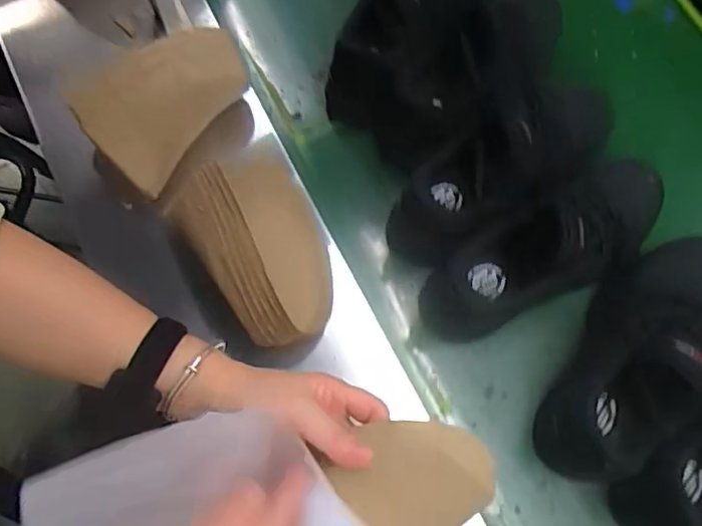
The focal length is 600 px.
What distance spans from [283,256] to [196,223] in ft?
0.371

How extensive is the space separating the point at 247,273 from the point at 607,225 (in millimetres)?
347

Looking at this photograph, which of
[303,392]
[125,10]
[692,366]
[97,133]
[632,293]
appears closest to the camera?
[303,392]

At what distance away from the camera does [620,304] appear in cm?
64.9

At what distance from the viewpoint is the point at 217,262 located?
544 millimetres

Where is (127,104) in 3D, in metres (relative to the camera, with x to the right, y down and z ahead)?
(-0.211, -0.149, 0.566)

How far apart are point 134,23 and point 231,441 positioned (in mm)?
614

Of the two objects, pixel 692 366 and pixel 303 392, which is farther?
pixel 692 366

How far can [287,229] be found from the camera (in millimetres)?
653

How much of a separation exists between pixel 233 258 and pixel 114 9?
0.428 m

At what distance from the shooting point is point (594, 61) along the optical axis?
0.762 metres

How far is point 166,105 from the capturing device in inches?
22.77

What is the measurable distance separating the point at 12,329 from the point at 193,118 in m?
0.296

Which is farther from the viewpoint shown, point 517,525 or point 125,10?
point 125,10

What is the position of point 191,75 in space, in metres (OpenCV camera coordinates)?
(-0.152, -0.178, 0.570)

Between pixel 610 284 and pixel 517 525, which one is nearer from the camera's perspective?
pixel 517 525

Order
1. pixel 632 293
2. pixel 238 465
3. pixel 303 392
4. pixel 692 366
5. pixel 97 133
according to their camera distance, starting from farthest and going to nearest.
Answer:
pixel 632 293 > pixel 97 133 > pixel 692 366 > pixel 303 392 > pixel 238 465

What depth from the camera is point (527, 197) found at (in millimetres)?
561

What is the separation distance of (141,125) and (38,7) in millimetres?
293

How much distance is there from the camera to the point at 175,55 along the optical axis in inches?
21.97

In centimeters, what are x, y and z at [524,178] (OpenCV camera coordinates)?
(16.4, -8.0, 56.8)

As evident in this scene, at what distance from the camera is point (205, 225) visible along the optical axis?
0.545 metres

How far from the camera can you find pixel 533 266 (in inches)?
22.40
